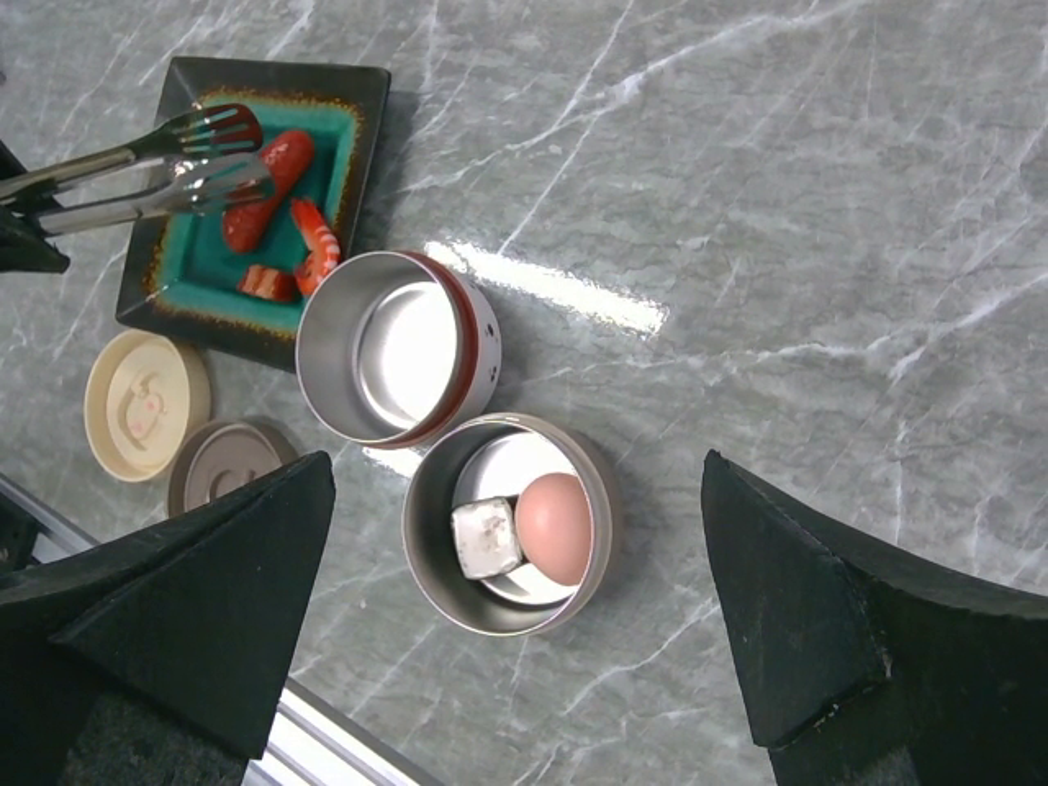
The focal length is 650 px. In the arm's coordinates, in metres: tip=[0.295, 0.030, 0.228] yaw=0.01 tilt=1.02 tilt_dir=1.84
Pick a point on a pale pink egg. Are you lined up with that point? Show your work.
Pale pink egg: at (554, 524)
Spot straight below the gripper: (682, 457)
Offset right in the image: about -0.057 m
Offset up in the image: about -0.034 m
Image right, in the arm's axes = (cos(yaw), sin(yaw)) = (cos(0.01), sin(0.01)) = (1.000, 0.010)
Image up, in the arm's axes = (-sin(yaw), cos(yaw)) = (-0.010, 1.000)
Move = offset right * image right + offset up * image up = -0.057 * (1.000, 0.010) + (-0.034) * (-0.010, 1.000) = (-0.057, -0.035) m
New position = tip + move = (0.295, 0.030) + (-0.057, -0.035) = (0.238, -0.005) m
Distance to move = sqrt((-0.057)^2 + (-0.035)^2) = 0.067 m
Lined up (within 0.02 m)? 0.067 >= 0.02, so no
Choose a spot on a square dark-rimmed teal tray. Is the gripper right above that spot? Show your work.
Square dark-rimmed teal tray: at (184, 274)
Spot straight below the gripper: (682, 457)
Offset right in the image: about -0.370 m
Offset up in the image: about 0.135 m
Image right, in the arm's axes = (cos(yaw), sin(yaw)) = (cos(0.01), sin(0.01)) = (1.000, 0.010)
Image up, in the arm's axes = (-sin(yaw), cos(yaw)) = (-0.010, 1.000)
Move = offset right * image right + offset up * image up = -0.370 * (1.000, 0.010) + 0.135 * (-0.010, 1.000) = (-0.371, 0.131) m
New position = tip + move = (0.295, 0.030) + (-0.371, 0.131) = (-0.076, 0.161) m
Distance to move = sqrt((-0.371)^2 + 0.131^2) = 0.393 m
Lined up (within 0.02 m)? 0.393 >= 0.02, so no
